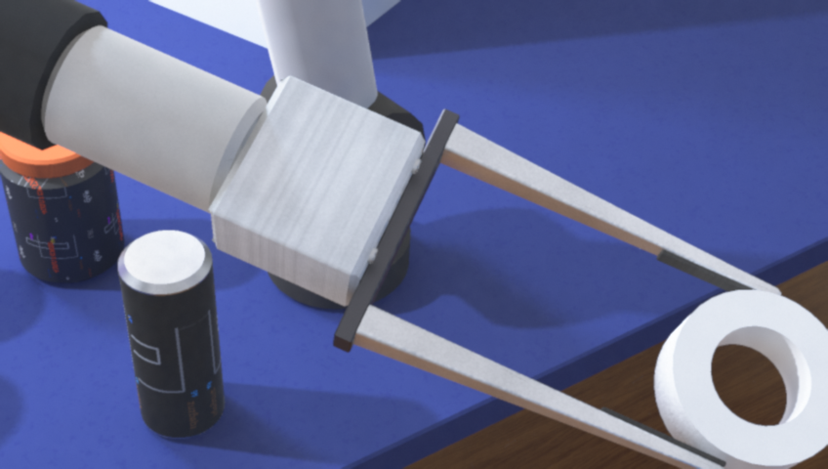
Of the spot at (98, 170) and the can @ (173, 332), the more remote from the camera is the spot at (98, 170).
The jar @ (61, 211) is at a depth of 32.0 in.
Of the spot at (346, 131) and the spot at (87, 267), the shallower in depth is the spot at (346, 131).
